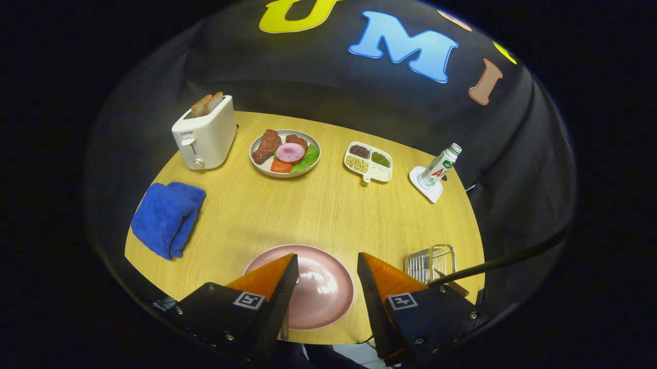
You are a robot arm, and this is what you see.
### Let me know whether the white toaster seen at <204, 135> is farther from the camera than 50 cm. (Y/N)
N

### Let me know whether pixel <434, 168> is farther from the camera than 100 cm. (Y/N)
N

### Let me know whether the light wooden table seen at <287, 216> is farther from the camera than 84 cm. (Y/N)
N

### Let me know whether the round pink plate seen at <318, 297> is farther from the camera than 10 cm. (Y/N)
Y

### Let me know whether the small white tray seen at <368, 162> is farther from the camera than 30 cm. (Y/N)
Y

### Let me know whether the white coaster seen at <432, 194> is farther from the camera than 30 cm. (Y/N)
Y

